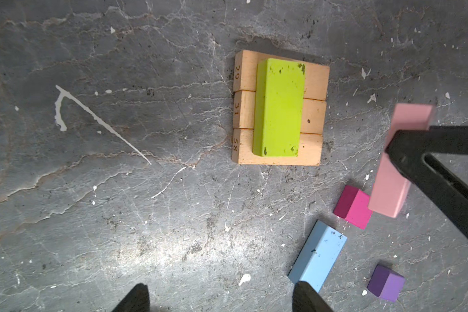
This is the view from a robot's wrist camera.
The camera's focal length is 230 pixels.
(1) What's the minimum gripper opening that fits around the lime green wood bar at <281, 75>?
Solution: 3.3 centimetres
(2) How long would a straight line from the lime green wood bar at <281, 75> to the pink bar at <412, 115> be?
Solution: 7.6 centimetres
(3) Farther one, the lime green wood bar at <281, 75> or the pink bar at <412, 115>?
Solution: the lime green wood bar
